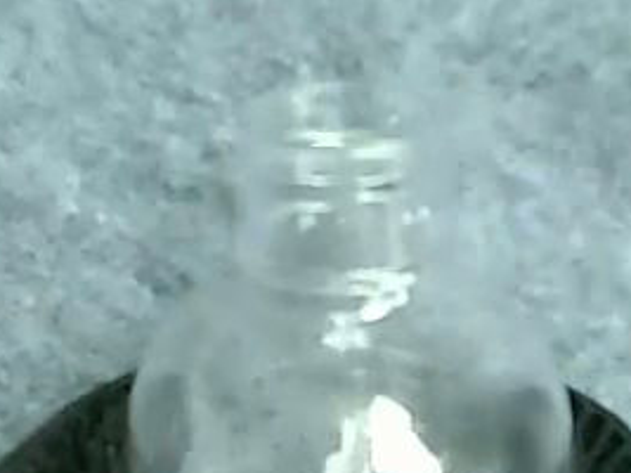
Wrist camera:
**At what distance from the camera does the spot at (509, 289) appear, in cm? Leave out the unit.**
11.2

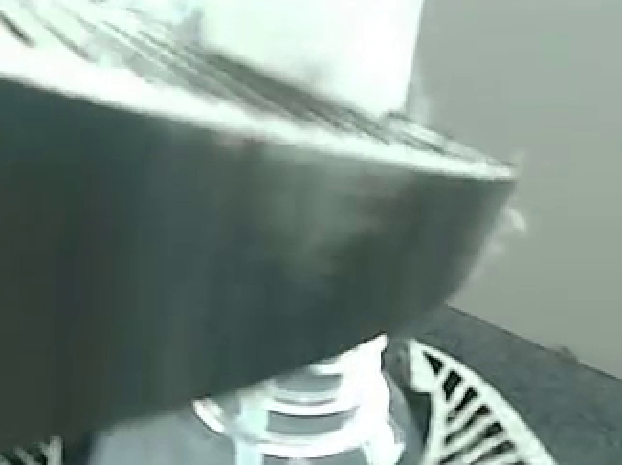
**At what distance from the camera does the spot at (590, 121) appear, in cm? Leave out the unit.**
44.5

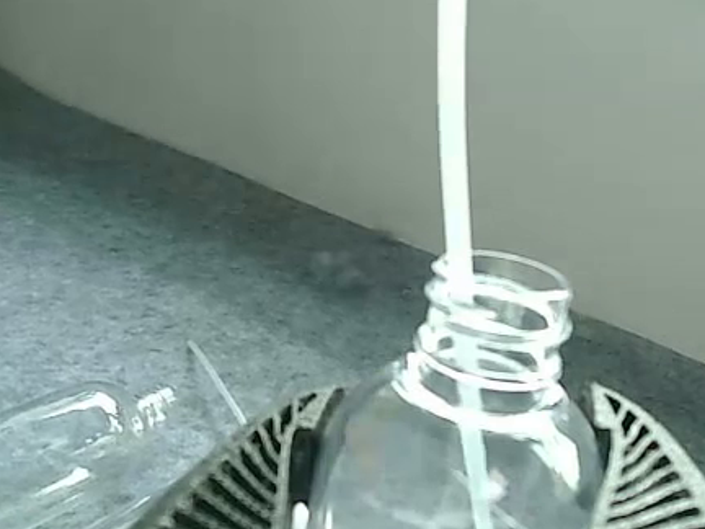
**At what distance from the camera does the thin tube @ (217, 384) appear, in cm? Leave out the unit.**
35.8

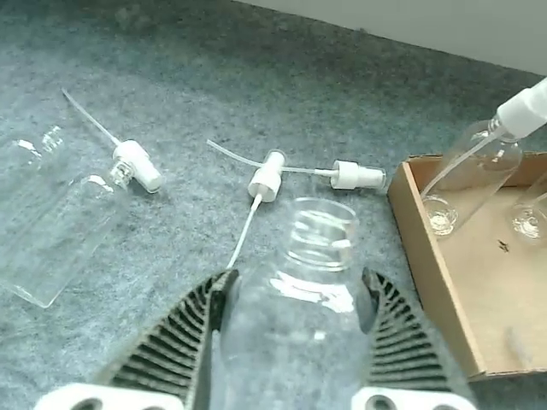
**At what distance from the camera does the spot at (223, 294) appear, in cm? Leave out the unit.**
10.9

